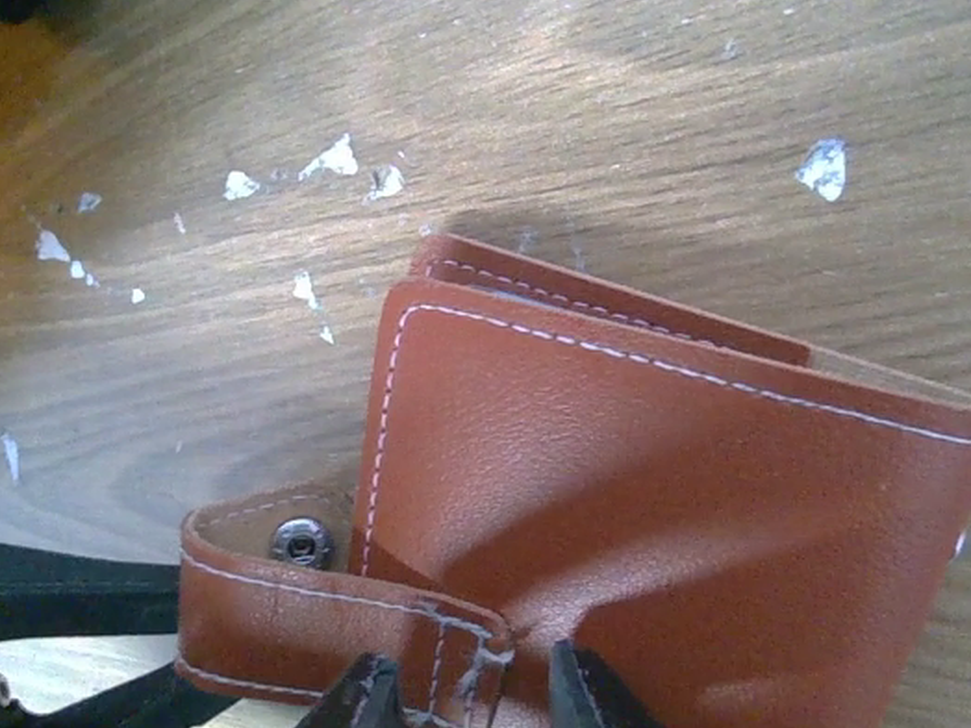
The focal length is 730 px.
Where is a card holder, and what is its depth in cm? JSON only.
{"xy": [712, 499], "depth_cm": 8.2}
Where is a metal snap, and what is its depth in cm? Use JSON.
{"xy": [304, 541], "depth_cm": 11.7}
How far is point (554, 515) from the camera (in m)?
0.090
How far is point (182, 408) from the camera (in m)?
0.154
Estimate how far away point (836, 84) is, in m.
0.085
